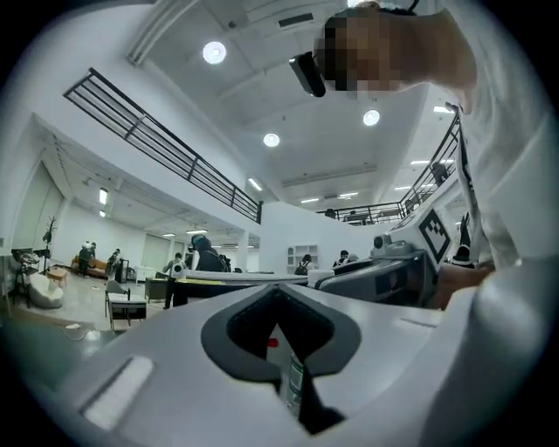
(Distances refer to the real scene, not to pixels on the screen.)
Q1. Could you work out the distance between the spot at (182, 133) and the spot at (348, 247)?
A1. Approx. 570 centimetres

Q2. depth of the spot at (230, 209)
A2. Approx. 378 centimetres

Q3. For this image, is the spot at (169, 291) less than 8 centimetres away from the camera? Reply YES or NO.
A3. NO

